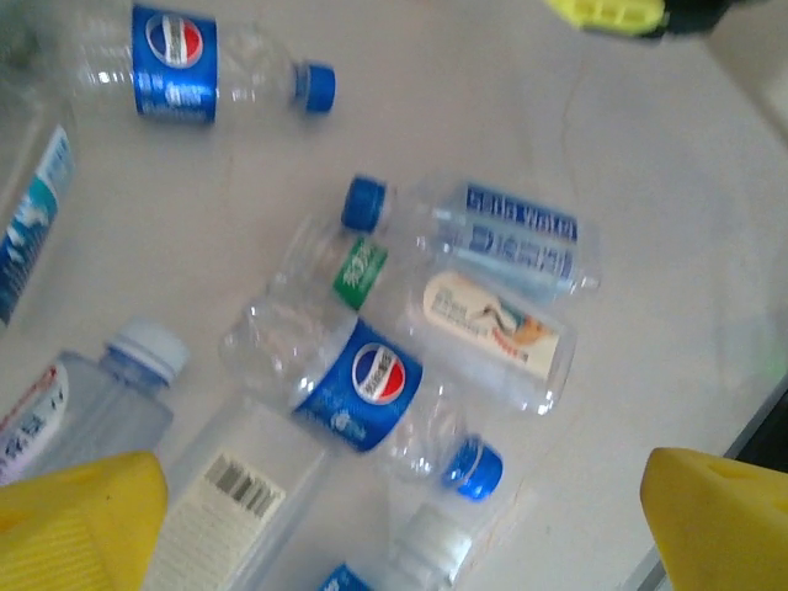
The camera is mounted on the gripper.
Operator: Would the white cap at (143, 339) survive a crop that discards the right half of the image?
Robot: yes
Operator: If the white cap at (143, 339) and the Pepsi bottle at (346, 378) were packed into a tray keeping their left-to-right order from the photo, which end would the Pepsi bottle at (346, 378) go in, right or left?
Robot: right
